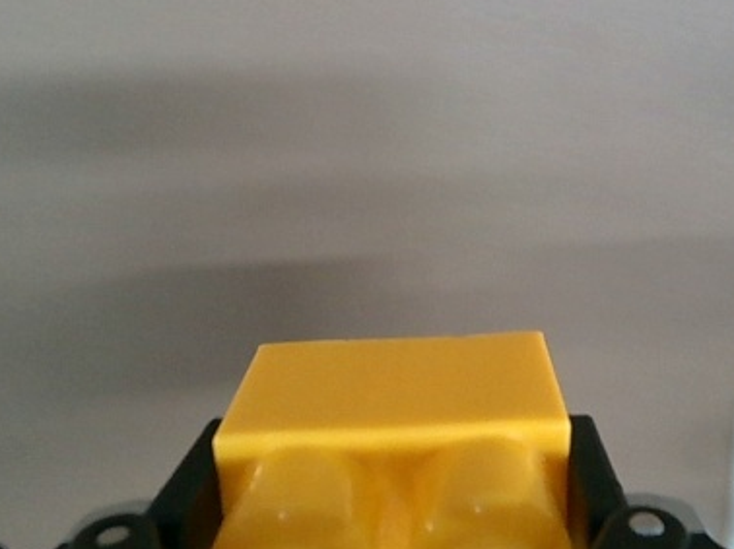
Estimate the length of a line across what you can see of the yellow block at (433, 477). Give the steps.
Physical span ≈ 6.0 cm
Edges: (220, 477), (564, 477)
Apparent span = 564 − 220 = 344 px
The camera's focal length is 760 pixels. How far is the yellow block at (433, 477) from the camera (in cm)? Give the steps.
Distance from the camera = focal length × physical span / apparent span = 760 × 6.0 / 344 = 13.3 cm
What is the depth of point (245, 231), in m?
0.270
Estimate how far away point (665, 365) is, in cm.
30.0
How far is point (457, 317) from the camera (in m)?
0.286
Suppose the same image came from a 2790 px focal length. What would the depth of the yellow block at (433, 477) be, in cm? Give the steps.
Distance from the camera = focal length × physical span / apparent span = 2790 × 6.0 / 344 = 48.7 cm
